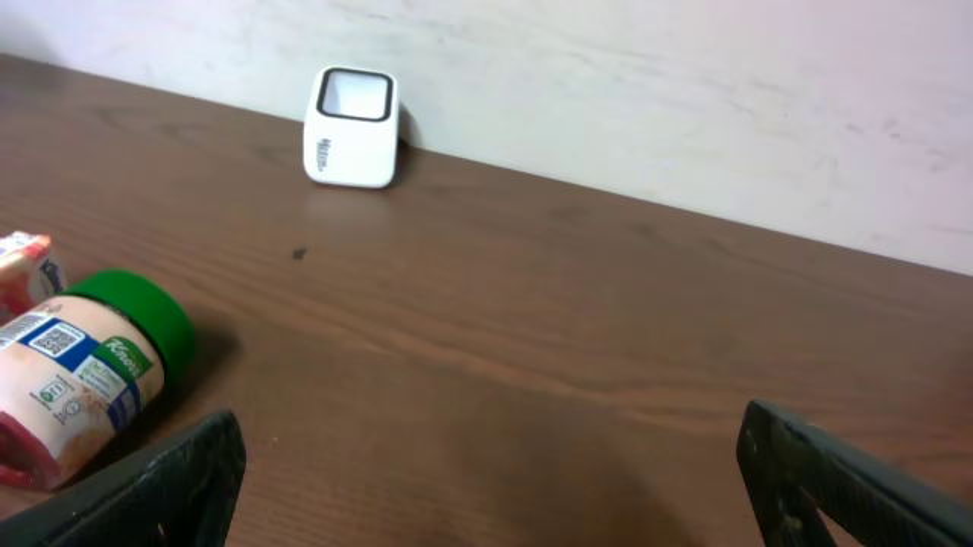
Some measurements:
Operator: 4.7 centimeters wide hole, the small white rounded barcode scanner pass or not
A: No
B: Yes
Robot: A
Operator: How far does the jar at <96, 348> sit from the small white rounded barcode scanner at <353, 105>?
A: 35 centimeters
B: 73 centimeters
Robot: A
